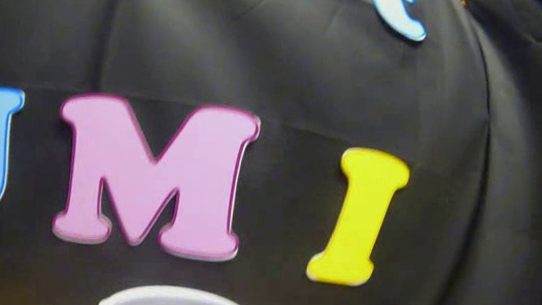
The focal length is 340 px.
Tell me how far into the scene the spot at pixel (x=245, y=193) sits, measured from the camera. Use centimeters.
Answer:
61.1 cm
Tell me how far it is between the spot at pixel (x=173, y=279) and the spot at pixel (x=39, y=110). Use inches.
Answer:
18.4 in
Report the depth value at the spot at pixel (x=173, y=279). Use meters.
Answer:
0.580 m
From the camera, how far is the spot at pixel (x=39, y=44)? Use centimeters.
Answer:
51.0 cm
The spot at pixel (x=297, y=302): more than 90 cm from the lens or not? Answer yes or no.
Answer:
No
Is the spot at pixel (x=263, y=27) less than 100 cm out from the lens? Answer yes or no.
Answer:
Yes
